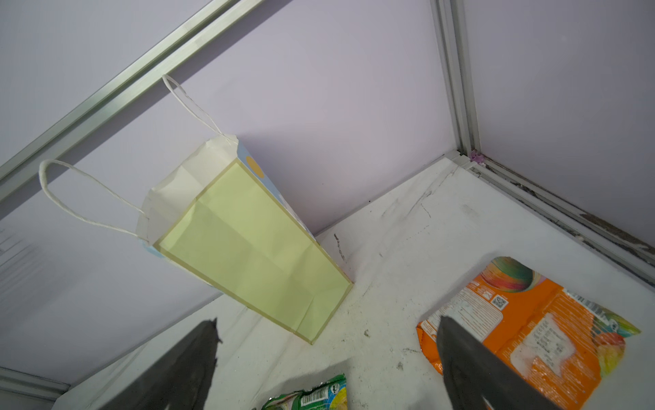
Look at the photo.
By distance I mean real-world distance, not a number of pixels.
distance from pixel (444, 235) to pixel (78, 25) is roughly 57 cm
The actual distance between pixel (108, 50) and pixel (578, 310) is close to 60 cm.
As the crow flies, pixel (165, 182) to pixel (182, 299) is 33 cm.
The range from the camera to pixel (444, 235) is 37 cm.
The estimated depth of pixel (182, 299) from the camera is 56 cm.
